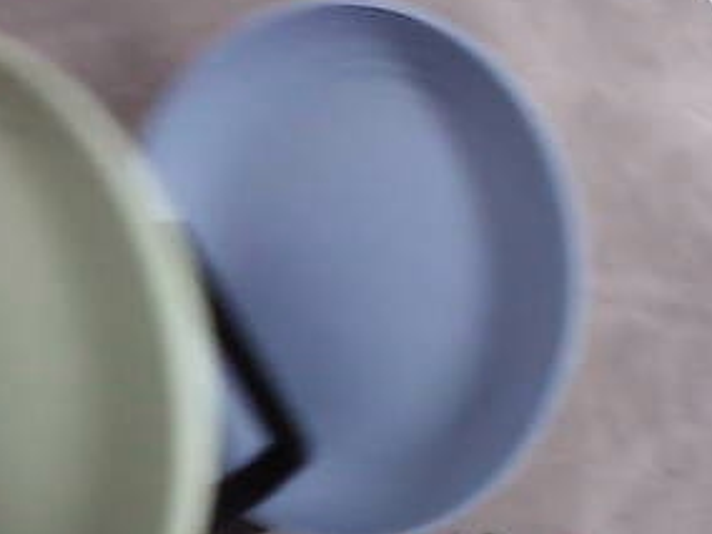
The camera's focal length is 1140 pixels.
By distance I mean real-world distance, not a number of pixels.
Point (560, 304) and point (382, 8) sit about 0.120 m from each other.
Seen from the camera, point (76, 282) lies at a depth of 0.304 m.
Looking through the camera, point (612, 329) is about 0.634 m away.
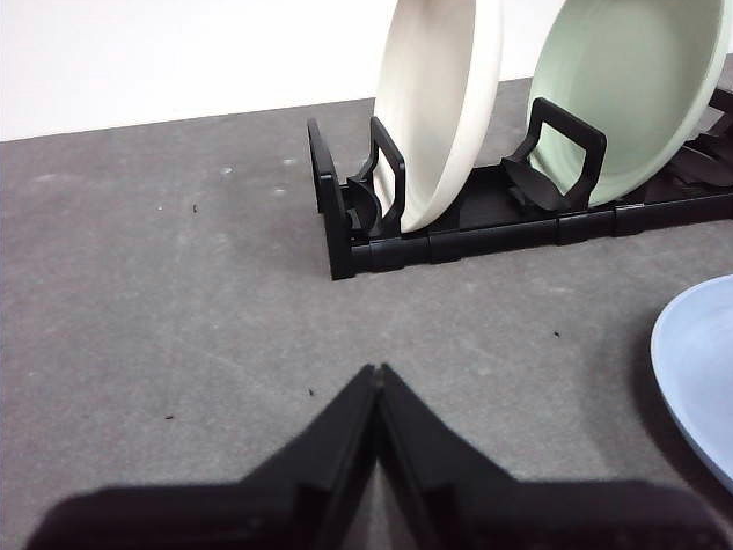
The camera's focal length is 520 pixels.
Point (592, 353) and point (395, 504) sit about 0.228 m from each other.
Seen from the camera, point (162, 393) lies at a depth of 0.289 m.
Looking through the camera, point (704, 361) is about 0.271 m away.
